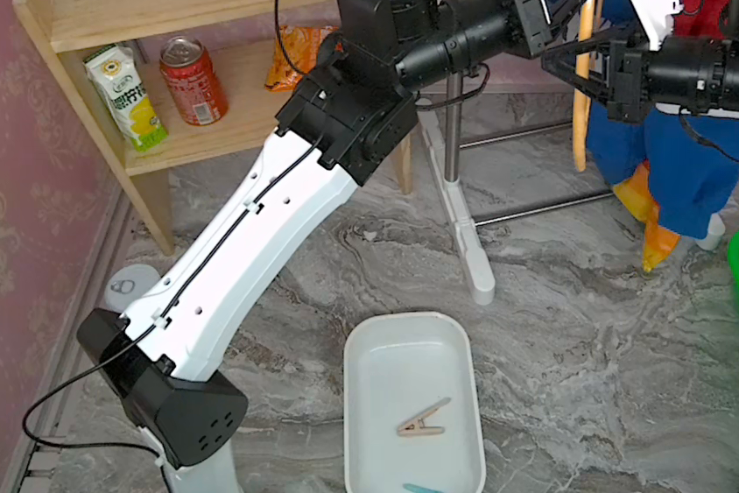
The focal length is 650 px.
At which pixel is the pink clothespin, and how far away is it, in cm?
(414, 426), 83.6 cm
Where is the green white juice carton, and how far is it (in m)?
(116, 70), 0.772 m
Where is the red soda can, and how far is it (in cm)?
(192, 77), 81.9 cm
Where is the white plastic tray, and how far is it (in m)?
(414, 412), 0.852 m
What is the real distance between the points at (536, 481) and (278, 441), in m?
0.33
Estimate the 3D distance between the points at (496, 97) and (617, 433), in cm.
61.9
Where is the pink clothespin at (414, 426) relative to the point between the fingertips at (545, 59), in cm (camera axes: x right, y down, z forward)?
-12.6, 43.7, 23.7
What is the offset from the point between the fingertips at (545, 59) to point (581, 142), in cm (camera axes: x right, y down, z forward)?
4.0, 7.5, 3.0
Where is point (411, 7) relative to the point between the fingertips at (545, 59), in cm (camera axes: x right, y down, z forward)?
-12.0, -1.4, -15.5
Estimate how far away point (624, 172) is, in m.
0.90
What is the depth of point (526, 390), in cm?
87.7
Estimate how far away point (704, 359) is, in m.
0.91
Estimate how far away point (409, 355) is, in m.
0.91
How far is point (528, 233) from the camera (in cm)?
103.5
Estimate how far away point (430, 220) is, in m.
1.05
